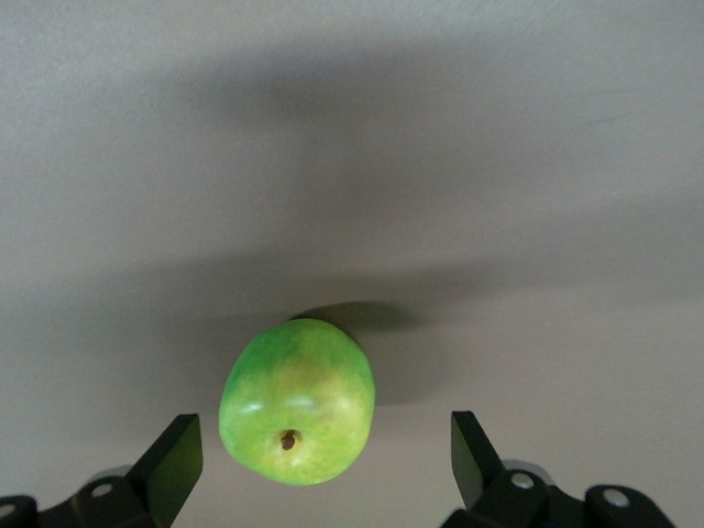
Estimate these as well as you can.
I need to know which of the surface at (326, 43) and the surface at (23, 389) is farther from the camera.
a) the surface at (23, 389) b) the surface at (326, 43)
a)
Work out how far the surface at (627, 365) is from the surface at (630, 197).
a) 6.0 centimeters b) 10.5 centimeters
b)
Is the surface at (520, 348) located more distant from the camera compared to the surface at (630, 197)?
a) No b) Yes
b)
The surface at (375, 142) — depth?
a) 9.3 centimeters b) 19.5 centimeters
b)
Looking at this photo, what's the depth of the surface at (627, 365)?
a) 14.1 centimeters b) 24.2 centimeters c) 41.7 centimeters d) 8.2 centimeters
b)
